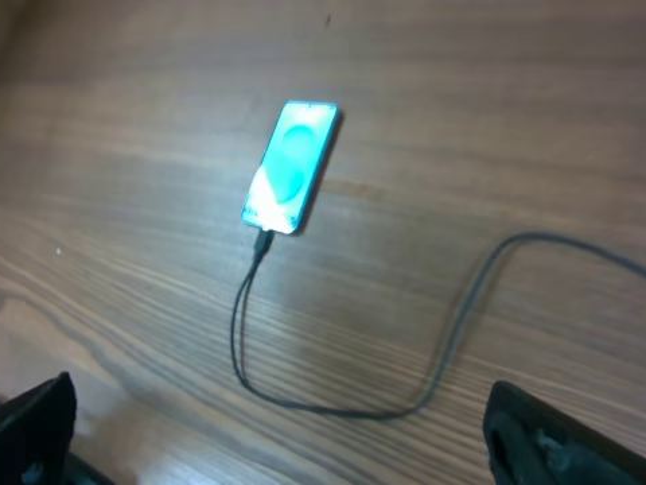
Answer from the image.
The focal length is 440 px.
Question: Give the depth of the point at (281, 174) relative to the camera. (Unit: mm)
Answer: 462

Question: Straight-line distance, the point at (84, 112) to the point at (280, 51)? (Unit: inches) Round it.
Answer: 13

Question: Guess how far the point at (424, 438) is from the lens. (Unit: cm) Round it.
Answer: 35

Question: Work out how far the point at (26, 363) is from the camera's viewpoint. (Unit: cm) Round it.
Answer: 51

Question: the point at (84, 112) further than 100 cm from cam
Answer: no

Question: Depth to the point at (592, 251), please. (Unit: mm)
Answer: 354

